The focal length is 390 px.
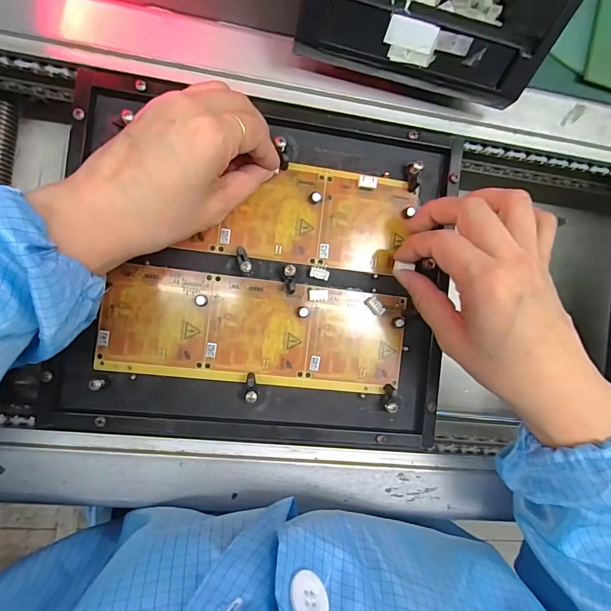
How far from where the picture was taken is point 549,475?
0.696 ft

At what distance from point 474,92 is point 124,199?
0.774 feet

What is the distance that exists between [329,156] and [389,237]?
7.4 centimetres

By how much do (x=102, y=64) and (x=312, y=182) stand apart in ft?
0.53

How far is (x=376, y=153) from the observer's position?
29.2 centimetres

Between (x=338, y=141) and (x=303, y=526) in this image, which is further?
(x=338, y=141)

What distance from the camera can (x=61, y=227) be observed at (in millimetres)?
189

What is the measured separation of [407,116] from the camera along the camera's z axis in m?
0.29

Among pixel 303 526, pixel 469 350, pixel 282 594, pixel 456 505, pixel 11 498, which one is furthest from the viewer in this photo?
pixel 456 505

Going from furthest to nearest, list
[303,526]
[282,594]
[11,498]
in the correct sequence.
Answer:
[11,498]
[303,526]
[282,594]

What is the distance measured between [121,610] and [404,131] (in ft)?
1.03

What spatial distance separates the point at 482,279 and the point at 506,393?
6.7 cm

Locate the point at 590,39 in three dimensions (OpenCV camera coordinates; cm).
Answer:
(22.2, -20.7, 30.4)

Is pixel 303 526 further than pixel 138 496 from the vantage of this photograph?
No

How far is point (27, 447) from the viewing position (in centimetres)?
25.4

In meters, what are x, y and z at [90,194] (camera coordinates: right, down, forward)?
(-0.108, -0.056, 0.195)

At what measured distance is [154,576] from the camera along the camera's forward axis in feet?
0.56

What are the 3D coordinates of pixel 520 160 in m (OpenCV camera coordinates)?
(0.174, -0.117, 0.315)

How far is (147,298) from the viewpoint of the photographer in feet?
0.88

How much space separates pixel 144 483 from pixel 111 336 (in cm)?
10.0

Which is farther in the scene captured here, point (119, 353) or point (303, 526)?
point (119, 353)

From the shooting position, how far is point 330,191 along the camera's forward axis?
0.29m

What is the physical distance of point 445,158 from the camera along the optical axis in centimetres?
29.6
